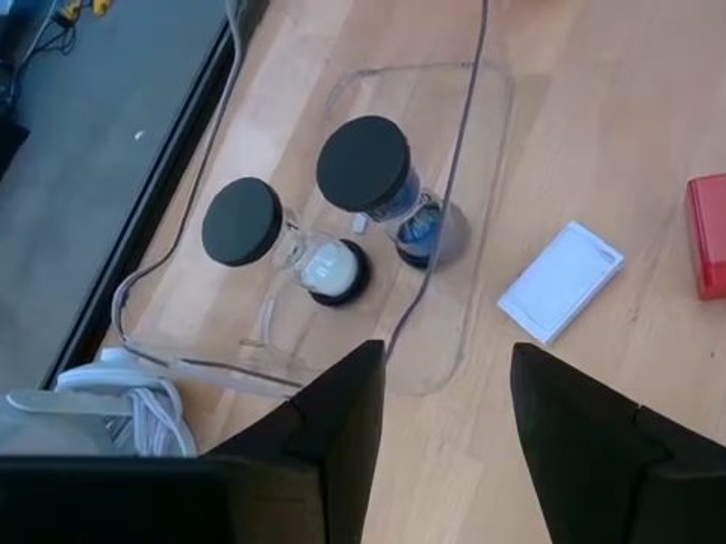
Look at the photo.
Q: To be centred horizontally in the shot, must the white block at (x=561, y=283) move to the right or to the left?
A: left
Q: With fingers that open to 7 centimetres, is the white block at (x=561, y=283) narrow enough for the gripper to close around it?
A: Yes.
